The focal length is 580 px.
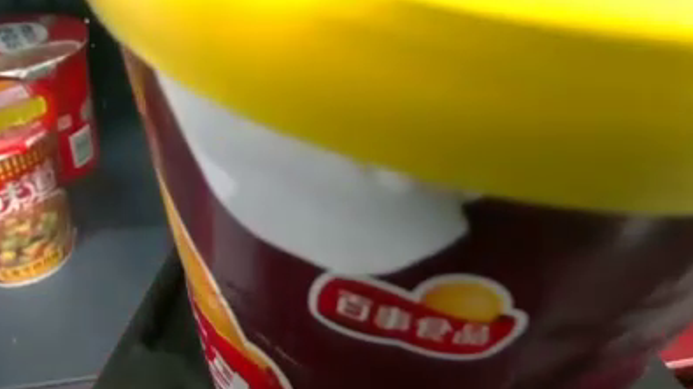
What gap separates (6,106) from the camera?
0.329 m

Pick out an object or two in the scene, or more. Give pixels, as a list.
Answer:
- yellow lid [490, 46]

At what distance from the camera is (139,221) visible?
1.345ft

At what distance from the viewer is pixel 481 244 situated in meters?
0.042

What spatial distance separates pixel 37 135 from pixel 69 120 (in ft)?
0.357

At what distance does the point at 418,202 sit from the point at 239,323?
24 mm

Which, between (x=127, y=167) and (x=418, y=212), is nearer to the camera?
(x=418, y=212)

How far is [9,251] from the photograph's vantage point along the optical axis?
33.4 cm

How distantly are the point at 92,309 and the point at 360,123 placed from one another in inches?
13.99

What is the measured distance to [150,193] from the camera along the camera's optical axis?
0.435 meters

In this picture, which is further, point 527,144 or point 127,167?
point 127,167

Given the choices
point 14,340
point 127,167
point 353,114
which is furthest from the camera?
point 127,167

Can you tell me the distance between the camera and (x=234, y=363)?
0.061 metres

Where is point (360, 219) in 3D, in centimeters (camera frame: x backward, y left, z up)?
(-4.1, -0.1, -0.2)

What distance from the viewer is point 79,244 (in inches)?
15.31

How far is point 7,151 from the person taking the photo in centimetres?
29.7

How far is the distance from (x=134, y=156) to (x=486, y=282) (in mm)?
461

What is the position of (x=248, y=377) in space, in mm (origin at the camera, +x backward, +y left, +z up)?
(-61, 10, -19)
